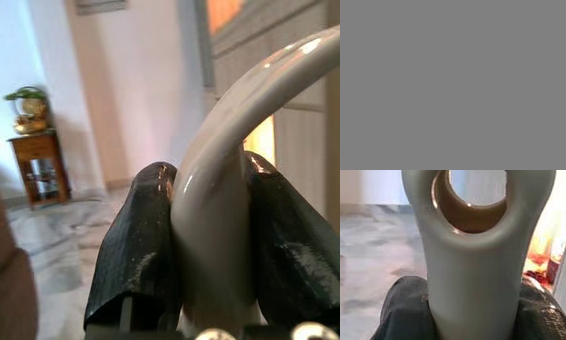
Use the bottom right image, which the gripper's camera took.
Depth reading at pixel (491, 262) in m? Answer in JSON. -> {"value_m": 0.066}
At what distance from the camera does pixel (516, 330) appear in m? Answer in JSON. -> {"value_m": 0.079}
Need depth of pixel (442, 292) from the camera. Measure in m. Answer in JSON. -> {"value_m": 0.071}
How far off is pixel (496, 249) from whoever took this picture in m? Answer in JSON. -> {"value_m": 0.066}
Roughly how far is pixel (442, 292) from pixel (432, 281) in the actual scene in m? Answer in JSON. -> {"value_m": 0.004}
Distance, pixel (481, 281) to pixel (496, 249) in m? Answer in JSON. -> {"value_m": 0.007}
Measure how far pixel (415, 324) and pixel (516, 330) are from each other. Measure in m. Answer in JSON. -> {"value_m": 0.024}
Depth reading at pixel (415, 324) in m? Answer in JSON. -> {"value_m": 0.069}
